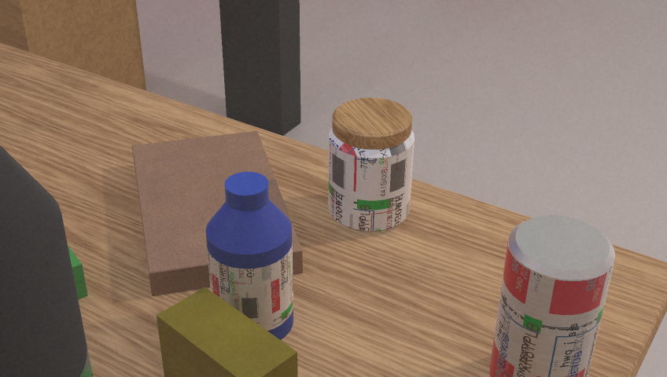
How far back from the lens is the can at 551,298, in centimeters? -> 54.6 cm
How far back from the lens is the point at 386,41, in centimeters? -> 264.9 cm
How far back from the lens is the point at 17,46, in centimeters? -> 198.8 cm
